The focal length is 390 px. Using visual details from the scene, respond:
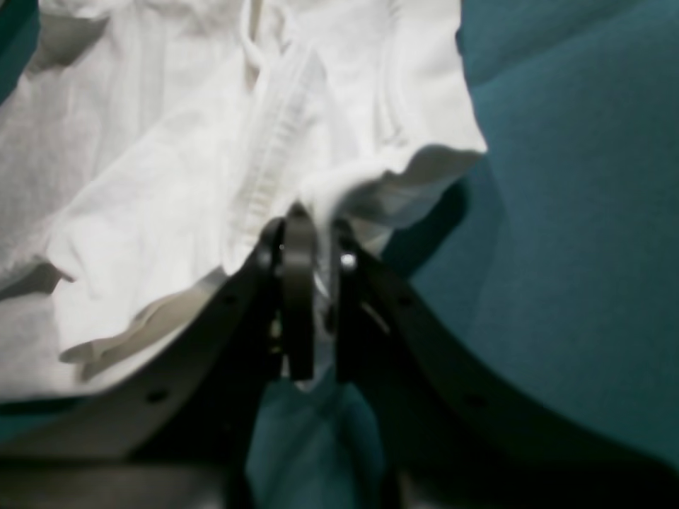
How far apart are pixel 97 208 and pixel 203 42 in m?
0.109

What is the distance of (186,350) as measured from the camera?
0.218 ft

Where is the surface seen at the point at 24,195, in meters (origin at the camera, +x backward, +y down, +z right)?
(-0.300, -0.048, -0.257)

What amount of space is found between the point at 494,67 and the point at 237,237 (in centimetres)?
10.8

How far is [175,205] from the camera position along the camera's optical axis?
7.24 inches

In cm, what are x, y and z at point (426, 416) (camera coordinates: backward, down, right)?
(-6.4, 2.6, 1.4)

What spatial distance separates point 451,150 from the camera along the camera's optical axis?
10.8 cm

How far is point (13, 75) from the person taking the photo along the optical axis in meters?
0.410

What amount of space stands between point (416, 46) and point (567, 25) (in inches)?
1.91

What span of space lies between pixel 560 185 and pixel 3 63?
1.984 feet

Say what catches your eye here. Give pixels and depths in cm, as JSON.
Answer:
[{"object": "ribbed collar", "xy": [270, 169], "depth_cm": 12.9}]

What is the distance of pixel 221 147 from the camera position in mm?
182

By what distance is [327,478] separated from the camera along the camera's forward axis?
0.143 m

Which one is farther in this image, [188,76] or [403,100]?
[188,76]

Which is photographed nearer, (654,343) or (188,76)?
(654,343)

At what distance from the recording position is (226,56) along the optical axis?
19.9cm

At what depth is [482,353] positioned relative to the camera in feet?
0.408

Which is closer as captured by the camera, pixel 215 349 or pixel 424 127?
pixel 215 349
